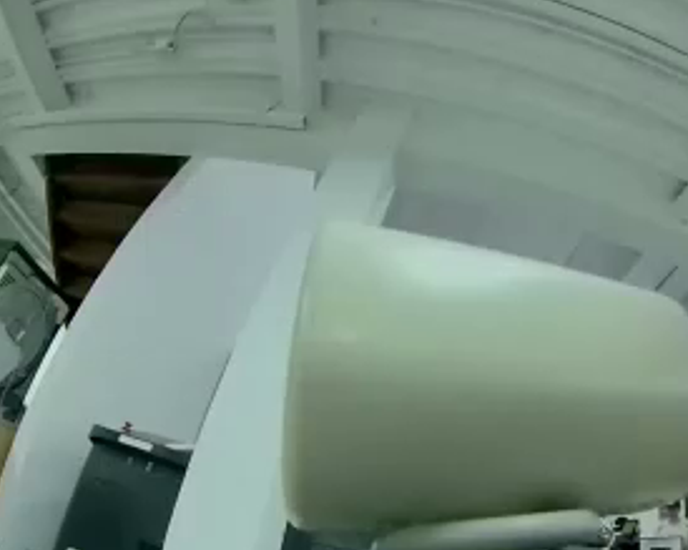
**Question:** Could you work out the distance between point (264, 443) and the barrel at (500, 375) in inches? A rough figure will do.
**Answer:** 37

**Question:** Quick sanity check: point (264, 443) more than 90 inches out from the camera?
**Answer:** Nope

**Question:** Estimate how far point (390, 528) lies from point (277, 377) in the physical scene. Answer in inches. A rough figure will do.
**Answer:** 38

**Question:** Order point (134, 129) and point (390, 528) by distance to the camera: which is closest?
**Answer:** point (390, 528)

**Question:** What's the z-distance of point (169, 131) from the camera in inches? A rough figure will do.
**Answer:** 79

